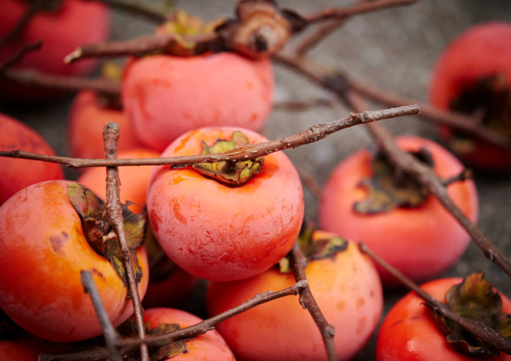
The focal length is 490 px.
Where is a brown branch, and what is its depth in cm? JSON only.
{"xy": [136, 45], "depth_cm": 23.4}
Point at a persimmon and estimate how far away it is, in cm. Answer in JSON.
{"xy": [401, 225], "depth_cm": 24.9}
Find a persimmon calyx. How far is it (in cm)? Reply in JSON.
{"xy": [105, 233], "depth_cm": 18.6}
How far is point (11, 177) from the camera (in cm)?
21.0
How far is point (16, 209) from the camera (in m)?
0.173
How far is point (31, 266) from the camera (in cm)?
16.5
